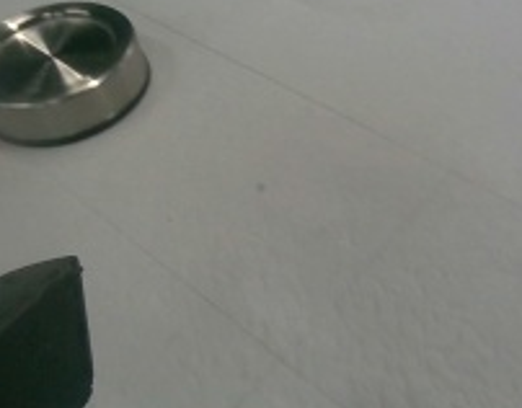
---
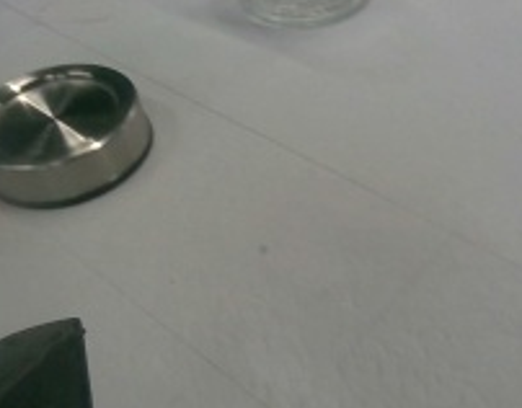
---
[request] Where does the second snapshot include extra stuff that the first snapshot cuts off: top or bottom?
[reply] top
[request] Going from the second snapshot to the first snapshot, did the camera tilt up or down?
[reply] down
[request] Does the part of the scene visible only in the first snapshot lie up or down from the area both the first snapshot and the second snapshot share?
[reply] down
